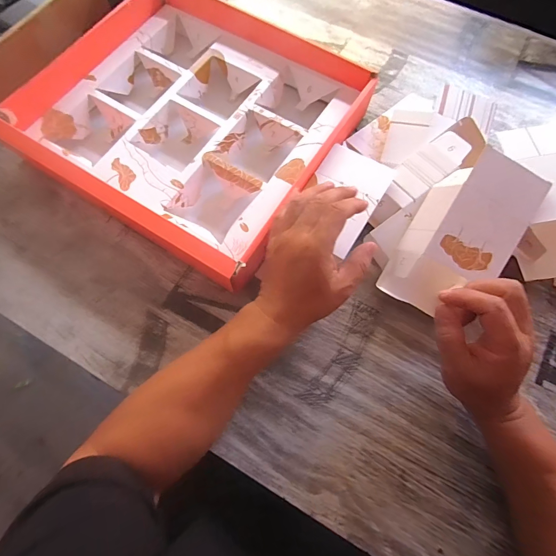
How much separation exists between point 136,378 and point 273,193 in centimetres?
26.7

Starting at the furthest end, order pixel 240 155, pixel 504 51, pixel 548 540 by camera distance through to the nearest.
pixel 504 51 > pixel 240 155 > pixel 548 540

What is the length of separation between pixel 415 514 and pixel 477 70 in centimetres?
63.2

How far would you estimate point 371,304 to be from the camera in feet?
1.383

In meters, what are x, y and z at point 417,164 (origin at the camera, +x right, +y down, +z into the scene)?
(0.172, -0.141, 0.430)

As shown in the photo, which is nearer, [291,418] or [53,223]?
[291,418]

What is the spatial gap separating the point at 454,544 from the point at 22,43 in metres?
0.801

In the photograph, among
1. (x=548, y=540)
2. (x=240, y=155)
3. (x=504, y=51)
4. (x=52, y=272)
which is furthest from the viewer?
(x=504, y=51)

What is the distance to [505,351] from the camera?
29.1 centimetres

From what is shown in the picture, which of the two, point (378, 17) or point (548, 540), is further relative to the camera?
point (378, 17)

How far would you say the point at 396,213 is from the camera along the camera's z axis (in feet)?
1.371

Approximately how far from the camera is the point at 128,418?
0.998 ft

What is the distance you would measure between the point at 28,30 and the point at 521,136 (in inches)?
25.97

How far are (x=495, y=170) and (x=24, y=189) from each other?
22.67 inches

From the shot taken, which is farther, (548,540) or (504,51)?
(504,51)

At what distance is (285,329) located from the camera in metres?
0.322

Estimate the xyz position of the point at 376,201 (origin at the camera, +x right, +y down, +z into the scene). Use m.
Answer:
(0.113, -0.090, 0.401)

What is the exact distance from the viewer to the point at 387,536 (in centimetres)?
34.5

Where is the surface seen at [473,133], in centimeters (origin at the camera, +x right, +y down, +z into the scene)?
(24.2, -17.9, 43.2)

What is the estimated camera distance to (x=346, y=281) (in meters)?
0.330

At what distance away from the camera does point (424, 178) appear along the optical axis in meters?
0.422

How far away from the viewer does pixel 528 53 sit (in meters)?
0.566

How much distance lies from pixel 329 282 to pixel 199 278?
181 mm
